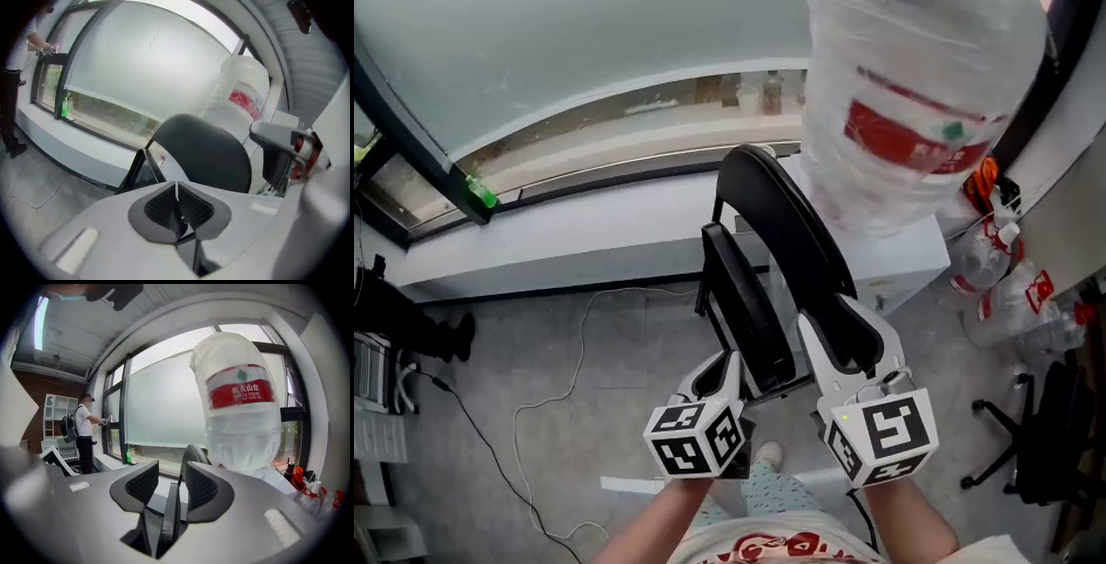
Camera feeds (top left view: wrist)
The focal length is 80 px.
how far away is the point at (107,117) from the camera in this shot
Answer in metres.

0.702 m

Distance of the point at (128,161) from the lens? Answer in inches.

26.2 in

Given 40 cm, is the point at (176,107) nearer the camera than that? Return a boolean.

false

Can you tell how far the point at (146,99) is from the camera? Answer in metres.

0.707 m

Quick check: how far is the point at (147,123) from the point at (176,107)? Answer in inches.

13.7 in

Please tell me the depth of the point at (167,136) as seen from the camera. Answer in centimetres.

33.4 cm

